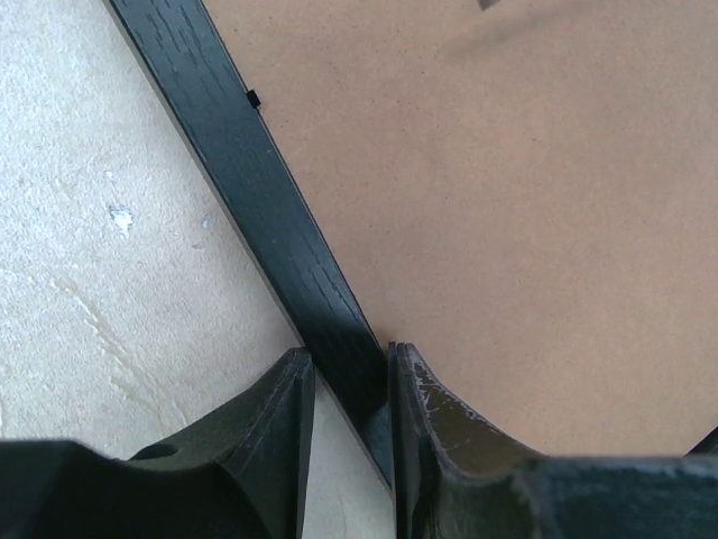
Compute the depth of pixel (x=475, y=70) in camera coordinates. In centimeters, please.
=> I'd say 14.6 centimeters.
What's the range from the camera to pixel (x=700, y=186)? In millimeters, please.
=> I'd say 187 millimeters.
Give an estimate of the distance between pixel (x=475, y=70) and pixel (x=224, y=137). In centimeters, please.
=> roughly 7.8 centimeters
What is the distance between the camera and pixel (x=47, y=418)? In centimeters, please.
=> I'd estimate 14.1 centimeters.
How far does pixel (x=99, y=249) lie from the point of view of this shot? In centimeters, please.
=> About 14.0 centimeters from the camera.
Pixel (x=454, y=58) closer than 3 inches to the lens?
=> No
